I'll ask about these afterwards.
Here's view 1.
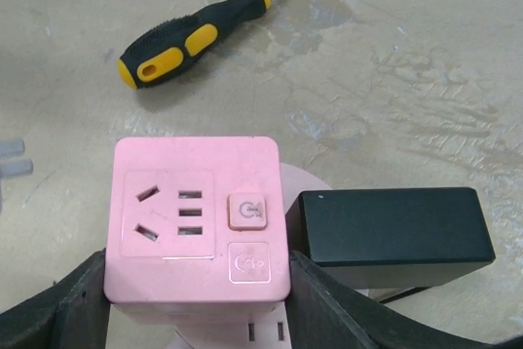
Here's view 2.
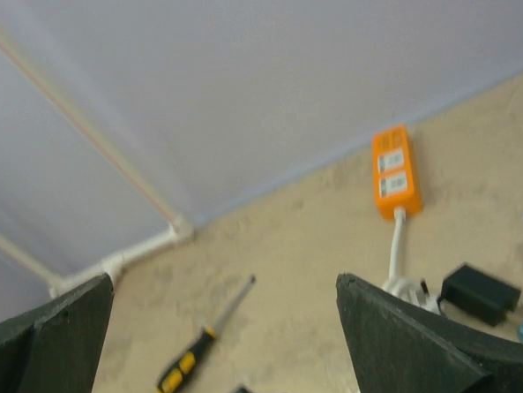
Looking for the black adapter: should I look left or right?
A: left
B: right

B

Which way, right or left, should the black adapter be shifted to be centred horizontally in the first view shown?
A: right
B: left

B

